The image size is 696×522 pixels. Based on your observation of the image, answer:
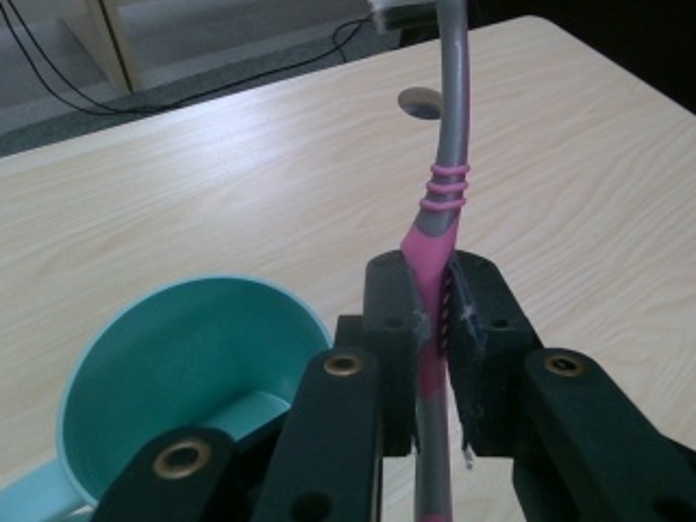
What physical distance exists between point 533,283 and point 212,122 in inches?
11.04

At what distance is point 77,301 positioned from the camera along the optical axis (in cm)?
28.7

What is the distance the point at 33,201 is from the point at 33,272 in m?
0.06

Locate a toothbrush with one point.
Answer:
[446, 131]

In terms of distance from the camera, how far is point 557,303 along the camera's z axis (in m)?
0.31

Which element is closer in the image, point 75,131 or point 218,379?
point 218,379

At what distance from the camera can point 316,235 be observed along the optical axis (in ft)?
1.08

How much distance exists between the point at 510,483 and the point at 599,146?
1.043 ft

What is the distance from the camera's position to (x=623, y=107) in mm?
456

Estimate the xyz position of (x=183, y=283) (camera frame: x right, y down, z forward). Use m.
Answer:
(-0.060, 0.008, 0.179)

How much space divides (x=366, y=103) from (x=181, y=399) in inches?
11.86

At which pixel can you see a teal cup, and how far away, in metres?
[179, 377], 0.215 metres

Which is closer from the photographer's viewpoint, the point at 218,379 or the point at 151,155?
the point at 218,379

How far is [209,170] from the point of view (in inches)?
14.09

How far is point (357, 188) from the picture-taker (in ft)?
1.18

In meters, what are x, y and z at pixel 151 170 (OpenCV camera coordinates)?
(-0.143, -0.066, 0.355)

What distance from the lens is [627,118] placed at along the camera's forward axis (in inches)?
17.51

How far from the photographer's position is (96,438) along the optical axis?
16.7 cm

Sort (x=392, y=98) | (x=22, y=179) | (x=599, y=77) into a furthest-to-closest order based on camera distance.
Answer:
1. (x=599, y=77)
2. (x=392, y=98)
3. (x=22, y=179)
